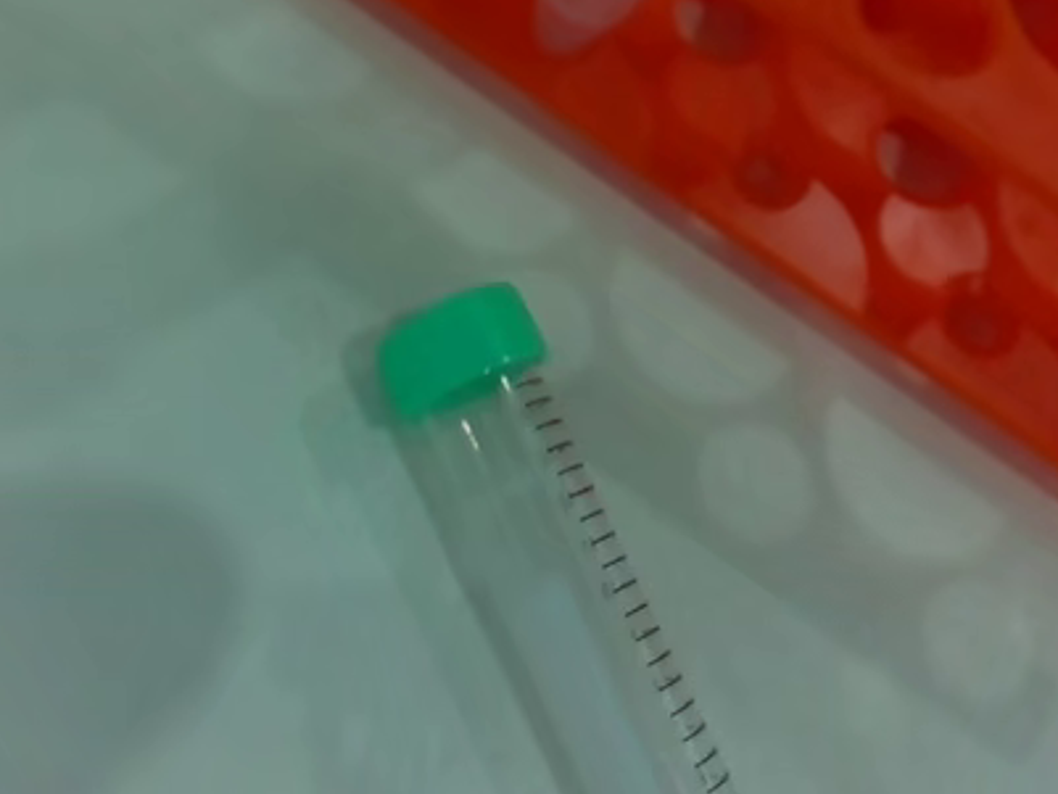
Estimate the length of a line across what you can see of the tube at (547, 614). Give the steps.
Actual span: about 2.2 cm
Opposite edges: (490, 640), (637, 575)
Span in the image = sqrt((637 - 490)^2 + (640 - 575)^2) = 161 px
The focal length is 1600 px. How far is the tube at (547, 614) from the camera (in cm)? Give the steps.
Depth = focal length * actual span / span in the image = 1600 * 2.2 / 161 = 21.9 cm
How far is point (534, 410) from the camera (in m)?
0.216
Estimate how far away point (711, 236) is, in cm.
23.3
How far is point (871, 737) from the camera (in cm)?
21.2
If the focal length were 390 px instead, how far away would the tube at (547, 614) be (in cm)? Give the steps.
Depth = focal length * actual span / span in the image = 390 * 2.2 / 161 = 5.3 cm
